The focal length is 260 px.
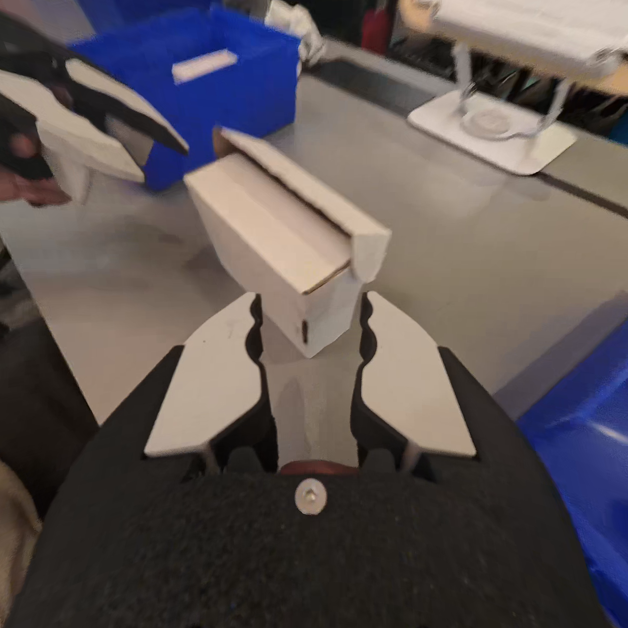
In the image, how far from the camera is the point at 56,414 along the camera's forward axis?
11.31 inches

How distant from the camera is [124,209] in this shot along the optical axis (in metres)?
0.35

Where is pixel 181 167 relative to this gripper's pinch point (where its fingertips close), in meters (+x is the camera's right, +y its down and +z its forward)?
(-0.181, -0.190, 0.218)

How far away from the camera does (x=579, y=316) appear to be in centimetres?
26.4

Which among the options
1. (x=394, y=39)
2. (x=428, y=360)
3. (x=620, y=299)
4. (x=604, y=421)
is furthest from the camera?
(x=394, y=39)

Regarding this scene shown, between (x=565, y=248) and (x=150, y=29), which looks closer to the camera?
(x=565, y=248)

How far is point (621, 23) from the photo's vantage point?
0.25 metres

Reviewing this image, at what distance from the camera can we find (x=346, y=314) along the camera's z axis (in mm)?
220

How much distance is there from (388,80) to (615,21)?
36.6 centimetres

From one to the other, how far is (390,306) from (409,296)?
0.18 metres

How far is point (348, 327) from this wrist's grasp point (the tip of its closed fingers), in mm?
113

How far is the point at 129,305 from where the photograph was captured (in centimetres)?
27.3

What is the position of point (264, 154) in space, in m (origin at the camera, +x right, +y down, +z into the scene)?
(-0.037, -0.117, 0.193)

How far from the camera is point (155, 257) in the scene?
0.31 metres

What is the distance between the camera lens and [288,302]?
7.12 inches

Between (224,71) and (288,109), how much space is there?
0.430 feet

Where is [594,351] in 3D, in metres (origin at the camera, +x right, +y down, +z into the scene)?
(0.250, 0.034, 0.235)

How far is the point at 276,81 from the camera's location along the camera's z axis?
378 millimetres

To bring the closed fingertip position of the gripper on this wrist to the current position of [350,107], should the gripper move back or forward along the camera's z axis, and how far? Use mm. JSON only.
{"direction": "forward", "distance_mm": 334}

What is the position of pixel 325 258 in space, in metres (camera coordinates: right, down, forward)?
(0.007, -0.034, 0.164)

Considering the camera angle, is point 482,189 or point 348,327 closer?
point 348,327

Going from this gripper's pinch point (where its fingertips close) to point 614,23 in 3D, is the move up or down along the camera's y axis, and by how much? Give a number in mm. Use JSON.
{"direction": "up", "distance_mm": 267}

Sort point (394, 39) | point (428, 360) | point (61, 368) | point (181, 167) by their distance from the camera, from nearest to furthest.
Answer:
point (428, 360) → point (61, 368) → point (181, 167) → point (394, 39)

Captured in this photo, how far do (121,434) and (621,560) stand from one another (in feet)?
0.78

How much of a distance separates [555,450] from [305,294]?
230 mm

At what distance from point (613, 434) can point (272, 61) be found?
1.785 feet

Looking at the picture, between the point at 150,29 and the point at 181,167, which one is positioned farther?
the point at 150,29
